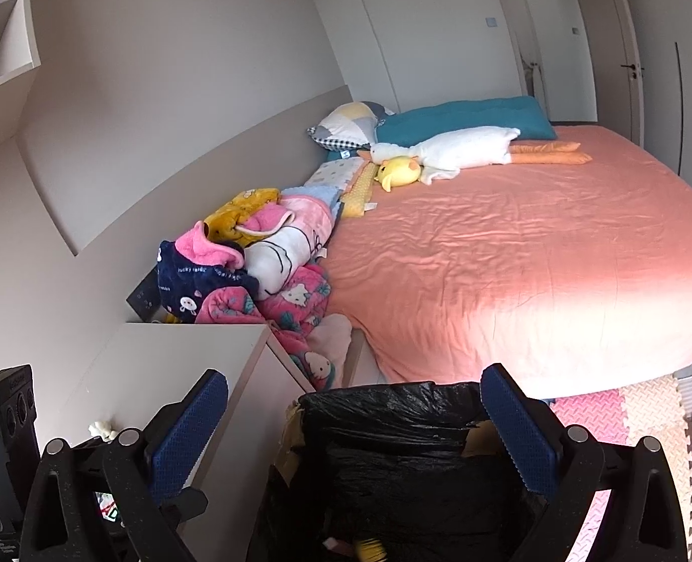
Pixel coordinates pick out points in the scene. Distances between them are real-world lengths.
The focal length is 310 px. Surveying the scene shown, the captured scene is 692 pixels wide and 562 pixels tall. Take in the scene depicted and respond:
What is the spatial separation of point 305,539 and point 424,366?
572 millimetres

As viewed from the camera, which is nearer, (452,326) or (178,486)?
(178,486)

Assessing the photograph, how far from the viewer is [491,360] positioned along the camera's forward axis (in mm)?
743

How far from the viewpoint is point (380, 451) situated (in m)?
0.48

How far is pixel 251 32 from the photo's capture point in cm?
114.3

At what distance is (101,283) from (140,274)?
129mm

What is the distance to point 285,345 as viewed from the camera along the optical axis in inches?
24.90

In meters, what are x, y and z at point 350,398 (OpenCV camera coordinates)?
(0.005, 0.167, 0.416)

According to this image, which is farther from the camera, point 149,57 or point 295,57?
point 295,57

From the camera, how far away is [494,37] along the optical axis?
1781mm

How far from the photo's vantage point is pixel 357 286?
89.5 centimetres

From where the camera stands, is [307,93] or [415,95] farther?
[415,95]

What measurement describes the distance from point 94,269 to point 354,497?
0.76 m

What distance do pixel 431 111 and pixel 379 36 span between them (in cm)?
116.5

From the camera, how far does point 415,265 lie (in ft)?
2.96

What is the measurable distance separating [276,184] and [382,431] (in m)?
1.21

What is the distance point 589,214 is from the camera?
0.79 metres

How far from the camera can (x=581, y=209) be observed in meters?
0.82

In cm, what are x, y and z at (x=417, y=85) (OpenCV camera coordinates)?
(61.4, -171.6, 225.5)

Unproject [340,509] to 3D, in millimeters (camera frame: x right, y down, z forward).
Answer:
(-12, 398, 431)

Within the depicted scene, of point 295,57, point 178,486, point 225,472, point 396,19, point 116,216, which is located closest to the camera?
point 178,486

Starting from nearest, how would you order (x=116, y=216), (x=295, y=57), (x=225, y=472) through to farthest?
1. (x=225, y=472)
2. (x=116, y=216)
3. (x=295, y=57)

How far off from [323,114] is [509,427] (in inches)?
84.85
